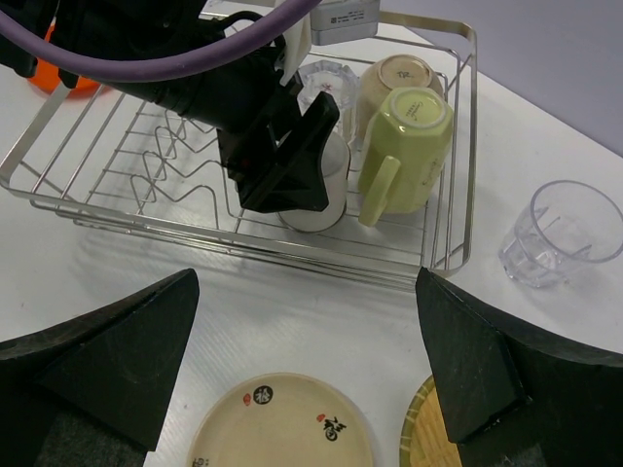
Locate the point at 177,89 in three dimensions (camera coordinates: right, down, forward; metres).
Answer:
(-0.081, -0.082, 0.218)

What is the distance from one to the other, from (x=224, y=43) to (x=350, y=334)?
0.977 feet

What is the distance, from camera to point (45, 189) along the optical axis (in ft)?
1.462

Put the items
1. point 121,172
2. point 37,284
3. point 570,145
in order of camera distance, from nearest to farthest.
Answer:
point 37,284 < point 121,172 < point 570,145

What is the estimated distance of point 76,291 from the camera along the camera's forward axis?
0.390 m

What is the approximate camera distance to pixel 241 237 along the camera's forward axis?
0.343 m

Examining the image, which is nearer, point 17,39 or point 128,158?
point 17,39

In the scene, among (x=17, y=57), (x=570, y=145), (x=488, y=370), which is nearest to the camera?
(x=488, y=370)

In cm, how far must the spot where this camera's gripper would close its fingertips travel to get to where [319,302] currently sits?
24.3

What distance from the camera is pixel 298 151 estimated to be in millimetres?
257

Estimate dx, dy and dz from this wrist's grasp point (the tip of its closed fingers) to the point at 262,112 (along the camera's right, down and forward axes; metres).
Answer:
(-0.031, -0.095, 0.095)

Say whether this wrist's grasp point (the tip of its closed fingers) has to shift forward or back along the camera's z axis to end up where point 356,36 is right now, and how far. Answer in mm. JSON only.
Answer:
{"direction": "forward", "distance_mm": 82}

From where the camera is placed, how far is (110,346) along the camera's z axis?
0.291ft

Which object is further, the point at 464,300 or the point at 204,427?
the point at 204,427

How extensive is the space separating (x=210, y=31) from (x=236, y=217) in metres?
0.228

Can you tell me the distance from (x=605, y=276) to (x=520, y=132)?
0.205m

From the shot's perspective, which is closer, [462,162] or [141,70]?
[141,70]

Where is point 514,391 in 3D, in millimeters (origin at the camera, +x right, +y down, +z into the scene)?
(38, 31, 73)

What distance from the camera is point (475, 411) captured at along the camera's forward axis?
3.65 inches

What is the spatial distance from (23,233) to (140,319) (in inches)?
16.63

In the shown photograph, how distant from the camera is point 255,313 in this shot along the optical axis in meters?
0.381

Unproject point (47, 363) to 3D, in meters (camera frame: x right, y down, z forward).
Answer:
(-0.049, 0.024, 0.069)

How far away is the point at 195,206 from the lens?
0.436 m

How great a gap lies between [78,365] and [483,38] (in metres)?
0.590

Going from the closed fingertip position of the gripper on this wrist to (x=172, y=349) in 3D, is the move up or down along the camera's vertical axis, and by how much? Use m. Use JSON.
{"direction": "down", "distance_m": 0.020}

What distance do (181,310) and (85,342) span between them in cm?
5.4

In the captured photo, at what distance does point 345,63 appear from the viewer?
54.6 cm
